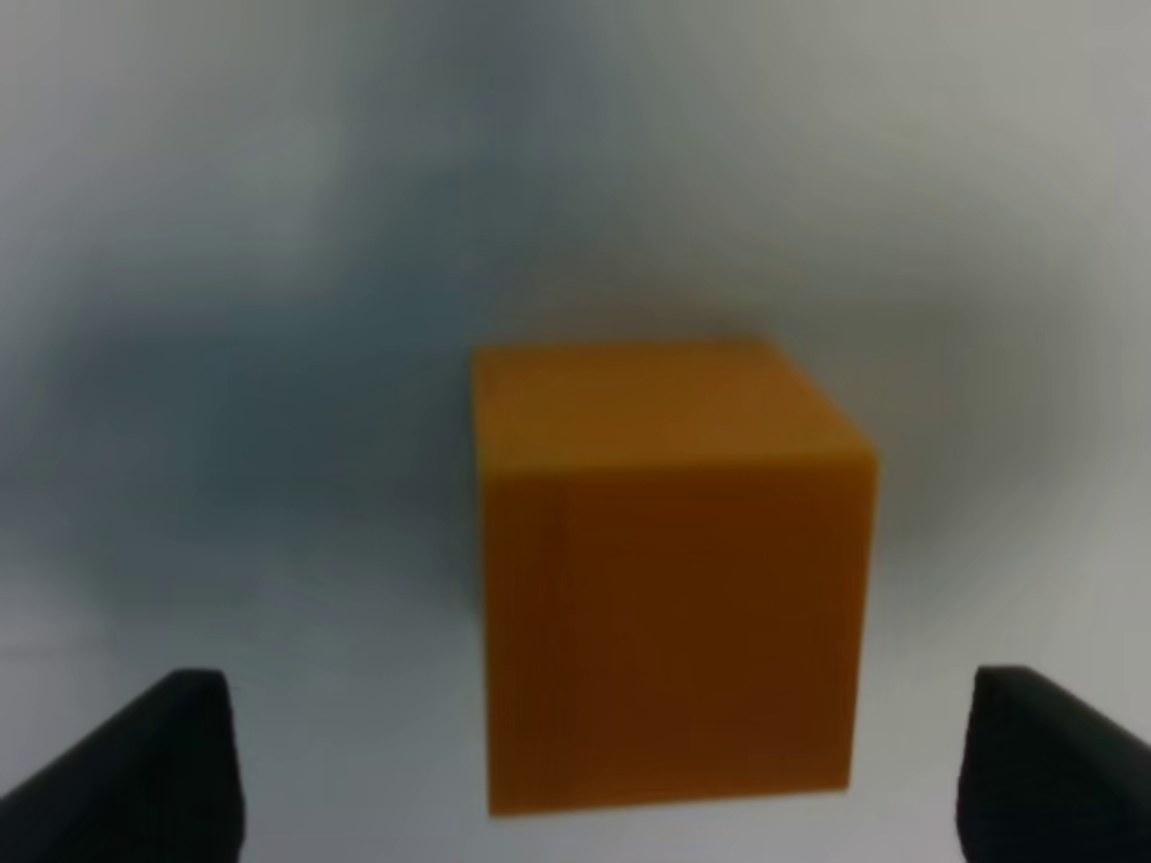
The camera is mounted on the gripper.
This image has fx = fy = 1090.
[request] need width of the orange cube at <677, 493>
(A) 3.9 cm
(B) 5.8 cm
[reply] A
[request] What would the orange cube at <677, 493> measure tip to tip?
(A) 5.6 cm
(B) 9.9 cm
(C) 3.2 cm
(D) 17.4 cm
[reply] A
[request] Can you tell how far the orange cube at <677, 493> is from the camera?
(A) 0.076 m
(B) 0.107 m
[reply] B
